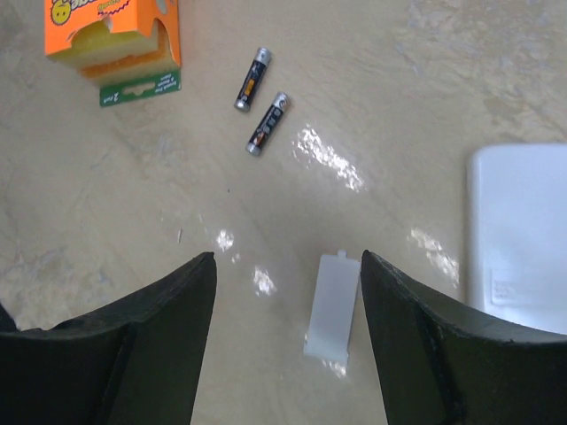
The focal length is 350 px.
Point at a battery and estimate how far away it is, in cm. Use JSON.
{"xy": [260, 62], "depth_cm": 22.6}
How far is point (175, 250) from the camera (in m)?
0.237
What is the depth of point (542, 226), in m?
0.171
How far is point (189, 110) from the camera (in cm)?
24.5
